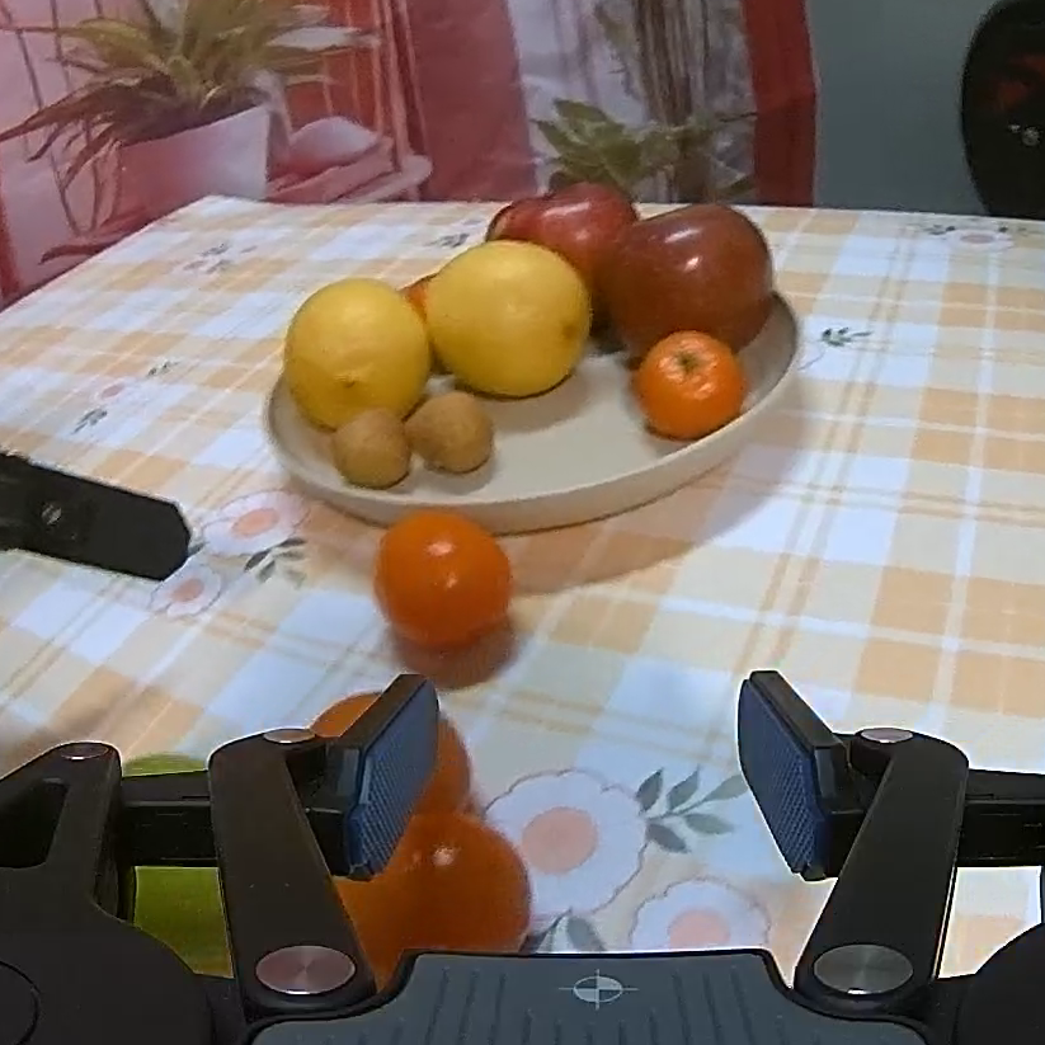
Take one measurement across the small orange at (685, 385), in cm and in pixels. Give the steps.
True size ≈ 3.5 cm
Edge pixels: (641, 408), (736, 360)
Size in pixels = √((736 - 641)² + (408 - 360)²) = 106 px
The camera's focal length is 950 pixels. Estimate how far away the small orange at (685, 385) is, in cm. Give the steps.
Depth = focal length × true size / size in pixels = 950 × 3.5 / 106 = 31.4 cm
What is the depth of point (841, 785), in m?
0.096
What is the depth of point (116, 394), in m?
0.432
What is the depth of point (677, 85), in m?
0.985
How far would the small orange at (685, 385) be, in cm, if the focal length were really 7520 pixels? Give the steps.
Depth = focal length × true size / size in pixels = 7520 × 3.5 / 106 = 248.3 cm
